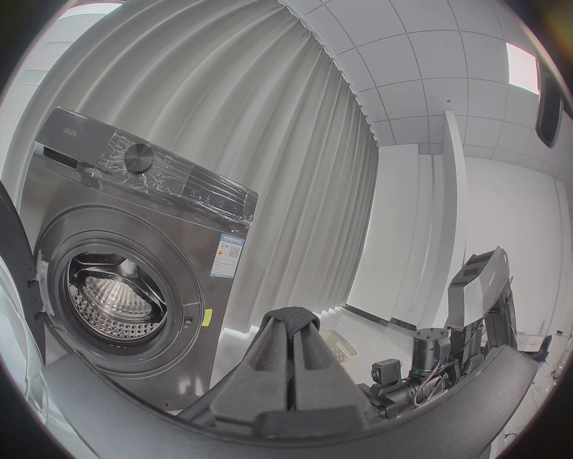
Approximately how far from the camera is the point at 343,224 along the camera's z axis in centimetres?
168.6

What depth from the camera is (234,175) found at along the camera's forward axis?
766mm

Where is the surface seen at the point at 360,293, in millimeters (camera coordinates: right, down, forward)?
(1137, 975, 2139)

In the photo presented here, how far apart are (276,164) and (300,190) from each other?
0.878 feet

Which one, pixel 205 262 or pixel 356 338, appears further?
pixel 356 338

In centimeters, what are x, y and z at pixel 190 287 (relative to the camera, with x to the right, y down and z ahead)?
(-22.6, 13.7, 32.1)

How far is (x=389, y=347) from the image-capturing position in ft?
3.75

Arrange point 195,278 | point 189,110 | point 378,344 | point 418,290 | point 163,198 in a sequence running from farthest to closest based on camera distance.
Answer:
point 418,290, point 378,344, point 189,110, point 195,278, point 163,198

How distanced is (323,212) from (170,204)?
1.24 meters

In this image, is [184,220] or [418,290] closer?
[184,220]

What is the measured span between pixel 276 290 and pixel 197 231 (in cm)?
90.5

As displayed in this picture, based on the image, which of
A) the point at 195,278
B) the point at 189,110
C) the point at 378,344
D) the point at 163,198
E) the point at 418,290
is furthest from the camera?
the point at 418,290

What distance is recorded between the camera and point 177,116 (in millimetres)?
550

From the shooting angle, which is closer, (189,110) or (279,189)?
(189,110)

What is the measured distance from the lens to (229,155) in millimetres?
740

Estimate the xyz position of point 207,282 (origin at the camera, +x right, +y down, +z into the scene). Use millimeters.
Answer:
(-191, 131, 344)

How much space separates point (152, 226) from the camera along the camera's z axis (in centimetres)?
25.3

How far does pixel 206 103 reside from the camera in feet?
2.08

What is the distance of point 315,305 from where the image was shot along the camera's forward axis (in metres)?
1.56

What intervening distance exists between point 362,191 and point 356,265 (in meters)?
1.08

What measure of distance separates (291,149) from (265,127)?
245 millimetres

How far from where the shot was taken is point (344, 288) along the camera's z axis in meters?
2.03

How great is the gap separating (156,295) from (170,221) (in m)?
0.45
